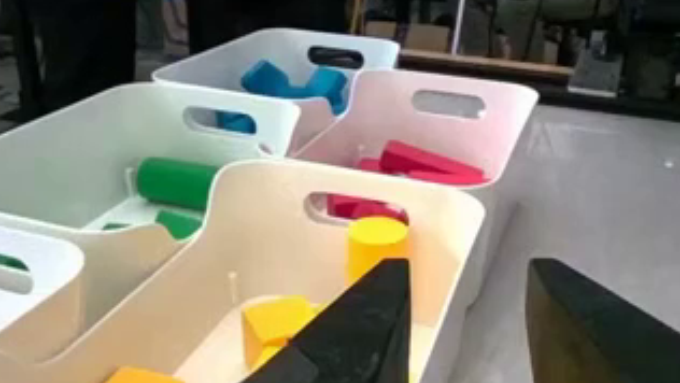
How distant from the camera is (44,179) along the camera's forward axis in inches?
17.11

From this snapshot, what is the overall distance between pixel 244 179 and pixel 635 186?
1.085ft

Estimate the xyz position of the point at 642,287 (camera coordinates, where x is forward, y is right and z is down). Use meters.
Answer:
(0.411, 0.183, 0.058)

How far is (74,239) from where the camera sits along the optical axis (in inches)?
11.67

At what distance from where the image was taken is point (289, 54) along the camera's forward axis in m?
0.662

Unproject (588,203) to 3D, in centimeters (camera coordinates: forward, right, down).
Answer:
(51.4, 18.8, 0.9)

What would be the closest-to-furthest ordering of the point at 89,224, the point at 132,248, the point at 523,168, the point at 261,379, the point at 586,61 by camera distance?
1. the point at 261,379
2. the point at 132,248
3. the point at 89,224
4. the point at 523,168
5. the point at 586,61

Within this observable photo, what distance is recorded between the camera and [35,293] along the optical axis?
0.302m

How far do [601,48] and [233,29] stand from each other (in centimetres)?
142.0

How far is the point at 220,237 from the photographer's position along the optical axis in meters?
0.366

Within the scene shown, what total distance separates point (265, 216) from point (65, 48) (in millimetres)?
1471

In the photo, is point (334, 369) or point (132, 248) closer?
point (334, 369)

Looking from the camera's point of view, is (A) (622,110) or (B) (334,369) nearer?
(B) (334,369)

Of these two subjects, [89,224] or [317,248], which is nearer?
[317,248]

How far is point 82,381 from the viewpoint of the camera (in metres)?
0.278

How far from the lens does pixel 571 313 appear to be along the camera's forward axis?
8.2 centimetres

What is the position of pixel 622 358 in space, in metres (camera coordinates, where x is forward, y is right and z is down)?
(0.069, 0.029, 0.017)

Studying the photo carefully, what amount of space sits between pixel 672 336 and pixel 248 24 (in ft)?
7.039

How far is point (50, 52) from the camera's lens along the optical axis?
1689mm

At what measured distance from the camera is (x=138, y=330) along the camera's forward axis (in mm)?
309

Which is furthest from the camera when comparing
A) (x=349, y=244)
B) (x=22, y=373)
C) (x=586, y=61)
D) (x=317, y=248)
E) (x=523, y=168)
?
(x=586, y=61)

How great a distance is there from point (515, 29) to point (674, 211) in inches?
25.98

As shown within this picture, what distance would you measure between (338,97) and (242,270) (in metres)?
0.241
